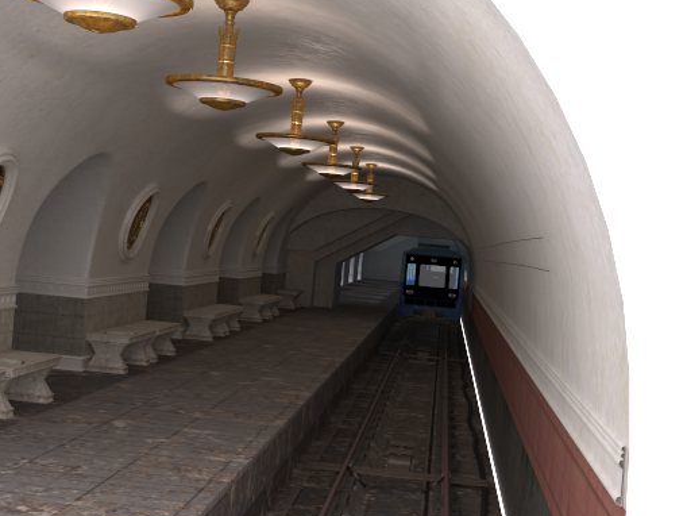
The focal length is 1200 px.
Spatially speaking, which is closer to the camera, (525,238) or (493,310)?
(525,238)

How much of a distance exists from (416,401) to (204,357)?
703cm

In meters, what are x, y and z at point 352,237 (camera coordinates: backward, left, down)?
(-35.93, -0.28, -0.63)

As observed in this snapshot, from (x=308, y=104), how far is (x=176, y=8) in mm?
11034

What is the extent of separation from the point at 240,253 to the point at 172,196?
8.96 meters

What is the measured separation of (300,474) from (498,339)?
3.75 meters

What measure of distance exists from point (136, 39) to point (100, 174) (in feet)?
14.1

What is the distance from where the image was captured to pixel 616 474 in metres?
5.46

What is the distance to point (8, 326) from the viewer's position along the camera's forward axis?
13.2 m

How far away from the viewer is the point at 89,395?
13.9 meters

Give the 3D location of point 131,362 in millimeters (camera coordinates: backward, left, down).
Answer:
(-17274, 3066, 1513)

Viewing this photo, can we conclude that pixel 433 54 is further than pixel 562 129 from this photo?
Yes

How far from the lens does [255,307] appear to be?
28010mm

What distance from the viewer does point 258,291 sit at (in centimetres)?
3091

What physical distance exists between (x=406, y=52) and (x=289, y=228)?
24.8 metres

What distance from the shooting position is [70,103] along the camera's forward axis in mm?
12111

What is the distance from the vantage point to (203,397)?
1447 cm

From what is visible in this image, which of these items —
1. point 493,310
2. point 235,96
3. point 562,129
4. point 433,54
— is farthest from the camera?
point 493,310

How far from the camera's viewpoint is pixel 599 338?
241 inches

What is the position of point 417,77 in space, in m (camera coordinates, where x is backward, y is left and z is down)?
(-10.70, -0.66, -1.61)

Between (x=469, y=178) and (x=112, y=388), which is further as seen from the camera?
(x=469, y=178)

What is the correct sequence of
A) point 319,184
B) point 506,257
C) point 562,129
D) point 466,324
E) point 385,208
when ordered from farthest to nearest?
1. point 466,324
2. point 385,208
3. point 319,184
4. point 506,257
5. point 562,129

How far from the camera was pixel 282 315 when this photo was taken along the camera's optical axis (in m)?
31.1
